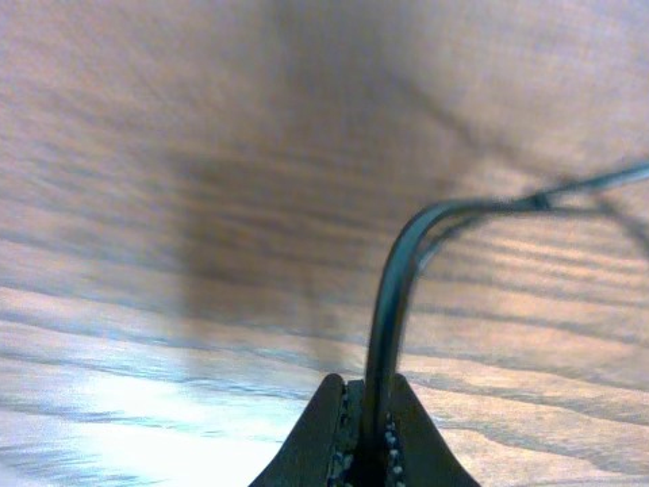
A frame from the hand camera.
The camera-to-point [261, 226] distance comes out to 147 mm.
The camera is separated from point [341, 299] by 151 mm.
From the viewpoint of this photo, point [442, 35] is 161 mm away.
